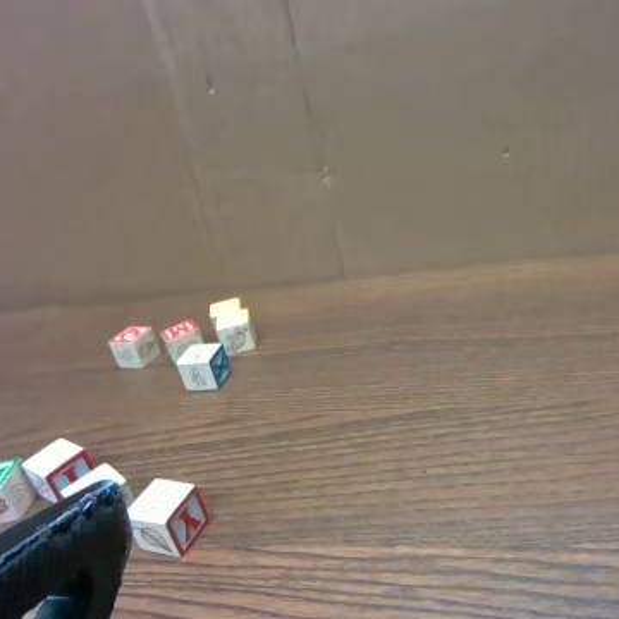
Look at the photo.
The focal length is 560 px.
Q1. Give your best guess for how wide the pale wooden block at pixel <202, 363> is. A rough figure will do.
A1. A gripper closing on the pale wooden block at pixel <202, 363> needs an opening of about 42 millimeters.

Q2. What gripper opening do I need for the whitish block at pixel <167, 513>? A rough figure will do.
A2. The physical width of the whitish block at pixel <167, 513> comes out to 41 millimeters.

Q3. Tell me how far into the scene the white block at pixel <61, 463> sits, measured from the camera. A rough figure will do.
A3. From the lens, the white block at pixel <61, 463> is about 373 millimeters away.

